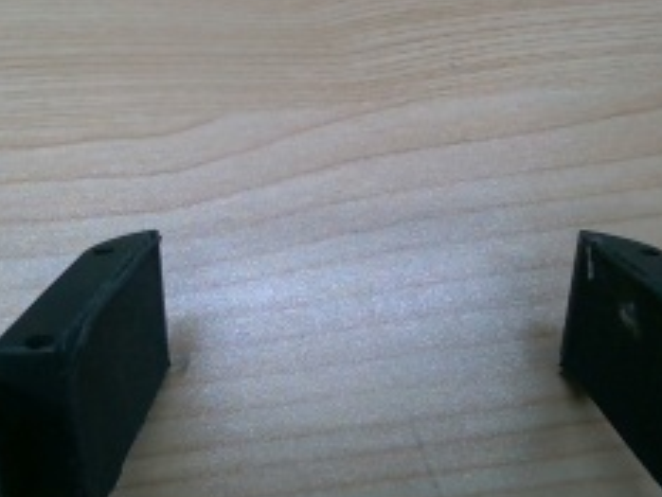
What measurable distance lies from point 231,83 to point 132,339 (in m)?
0.07

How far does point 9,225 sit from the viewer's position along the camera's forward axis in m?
0.12

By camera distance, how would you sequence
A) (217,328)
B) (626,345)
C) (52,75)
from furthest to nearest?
1. (52,75)
2. (217,328)
3. (626,345)

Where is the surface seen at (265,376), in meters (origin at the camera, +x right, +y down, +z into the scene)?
(-0.011, 0.022, 0.104)

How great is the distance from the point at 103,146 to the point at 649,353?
0.10 m

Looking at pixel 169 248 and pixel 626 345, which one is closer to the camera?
pixel 626 345

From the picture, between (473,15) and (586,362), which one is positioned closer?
(586,362)

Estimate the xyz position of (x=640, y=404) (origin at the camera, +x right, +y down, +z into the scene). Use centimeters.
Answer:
(3.7, 1.9, 7.6)

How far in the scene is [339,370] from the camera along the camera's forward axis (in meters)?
0.10

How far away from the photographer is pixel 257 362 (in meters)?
0.10

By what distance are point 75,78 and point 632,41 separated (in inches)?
5.02

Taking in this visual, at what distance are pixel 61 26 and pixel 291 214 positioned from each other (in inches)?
2.95

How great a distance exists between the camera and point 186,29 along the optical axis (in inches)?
5.58

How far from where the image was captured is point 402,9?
0.15 metres

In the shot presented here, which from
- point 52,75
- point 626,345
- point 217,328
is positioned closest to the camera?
point 626,345

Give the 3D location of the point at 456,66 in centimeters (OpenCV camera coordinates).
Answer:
(2.8, -4.1, 13.9)

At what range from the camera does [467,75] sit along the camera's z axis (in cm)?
13.8

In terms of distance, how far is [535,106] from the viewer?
134 millimetres

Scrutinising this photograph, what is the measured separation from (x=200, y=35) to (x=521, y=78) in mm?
73

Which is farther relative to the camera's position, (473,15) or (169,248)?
(473,15)

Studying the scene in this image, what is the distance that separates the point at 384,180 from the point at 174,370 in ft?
0.18

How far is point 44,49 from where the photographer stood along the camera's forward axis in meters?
0.14

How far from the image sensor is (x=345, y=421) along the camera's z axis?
0.331 feet
